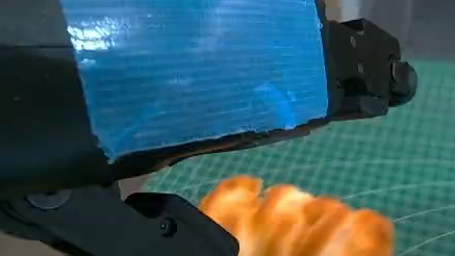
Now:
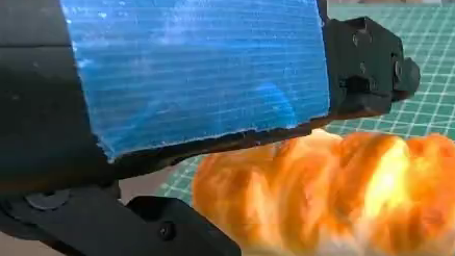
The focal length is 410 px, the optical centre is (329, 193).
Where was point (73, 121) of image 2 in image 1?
on the gripper
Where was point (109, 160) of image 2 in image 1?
on the gripper
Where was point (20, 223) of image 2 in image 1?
on the gripper
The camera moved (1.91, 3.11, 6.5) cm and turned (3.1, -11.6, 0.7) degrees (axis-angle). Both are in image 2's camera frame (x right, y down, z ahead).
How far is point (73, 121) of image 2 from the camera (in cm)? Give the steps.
Same point in image 1: it moves with the camera, so can't triangulate
Depth by eye ≈ 5.4 cm
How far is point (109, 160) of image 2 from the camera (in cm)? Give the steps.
Same point in image 1: it moves with the camera, so can't triangulate
Depth by eye ≈ 5.9 cm
